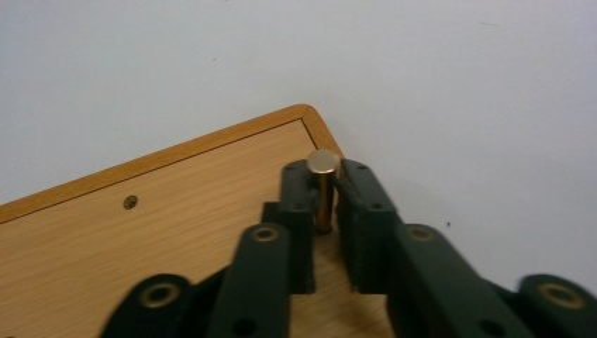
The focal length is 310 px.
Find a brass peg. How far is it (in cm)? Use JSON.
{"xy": [321, 159], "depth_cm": 8.9}
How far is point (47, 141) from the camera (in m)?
0.171
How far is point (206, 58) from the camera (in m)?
0.196
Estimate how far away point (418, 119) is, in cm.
15.8
